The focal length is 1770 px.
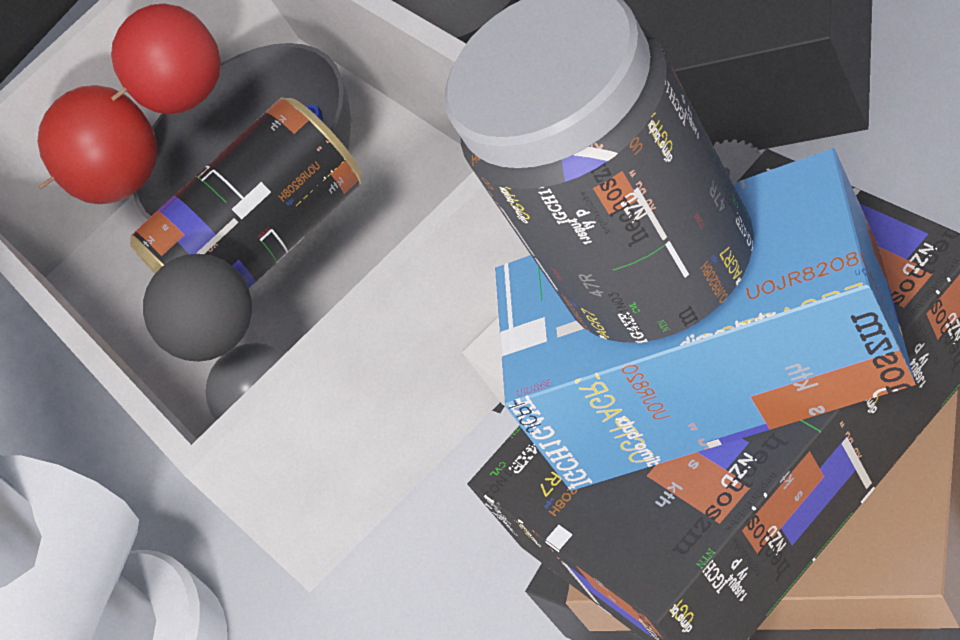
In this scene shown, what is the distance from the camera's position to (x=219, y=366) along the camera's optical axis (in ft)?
3.184

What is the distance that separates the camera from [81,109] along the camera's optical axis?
1.044 m

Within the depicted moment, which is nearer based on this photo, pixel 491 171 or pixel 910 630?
pixel 491 171

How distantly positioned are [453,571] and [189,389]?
243mm

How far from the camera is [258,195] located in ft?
3.151

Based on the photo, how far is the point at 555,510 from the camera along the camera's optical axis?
69.3cm

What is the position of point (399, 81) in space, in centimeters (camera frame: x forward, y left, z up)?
(107.0, 4.9, 14.4)

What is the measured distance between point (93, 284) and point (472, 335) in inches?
13.76

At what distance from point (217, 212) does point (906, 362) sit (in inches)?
17.19

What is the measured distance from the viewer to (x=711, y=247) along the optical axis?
60.9 cm

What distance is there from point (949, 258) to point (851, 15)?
11.60 inches

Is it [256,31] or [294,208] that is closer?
[294,208]

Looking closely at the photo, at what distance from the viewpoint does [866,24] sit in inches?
38.21

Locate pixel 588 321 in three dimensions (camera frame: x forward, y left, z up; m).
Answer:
(0.634, -0.039, -0.001)

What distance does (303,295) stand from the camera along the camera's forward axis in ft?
3.462

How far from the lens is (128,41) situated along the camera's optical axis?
1.034m

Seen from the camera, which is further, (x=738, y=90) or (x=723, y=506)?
(x=738, y=90)

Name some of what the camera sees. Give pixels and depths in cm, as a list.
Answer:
- jar (600, 166): 56.3 cm
- can (255, 195): 96.0 cm
